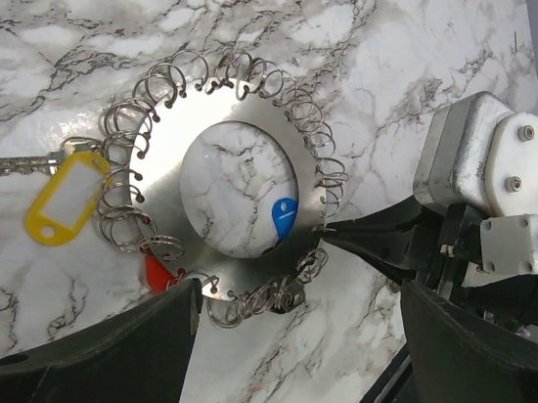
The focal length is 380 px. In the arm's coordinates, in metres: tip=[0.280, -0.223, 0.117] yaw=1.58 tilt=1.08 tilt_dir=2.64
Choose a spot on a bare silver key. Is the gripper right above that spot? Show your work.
Bare silver key: at (22, 165)
Spot straight below the gripper: (188, 273)
Error right in the image ~ -0.078 m
Error up in the image ~ 0.054 m
Image right, in the arm's axes = (cos(yaw), sin(yaw)) = (cos(1.58), sin(1.58)) = (-0.009, 1.000)
Image up, in the arm's axes = (-sin(yaw), cos(yaw)) = (-1.000, -0.009)
Move = error right * image right + error up * image up = -0.078 * (-0.009, 1.000) + 0.054 * (-1.000, -0.009) = (-0.053, -0.078) m
Goal = tip + move = (0.280, -0.223) + (-0.053, -0.078) = (0.227, -0.301) m
Length of the move = sqrt((-0.053)**2 + (-0.078)**2) = 0.094 m
Lined up (within 0.02 m)? 0.094 >= 0.02, so no
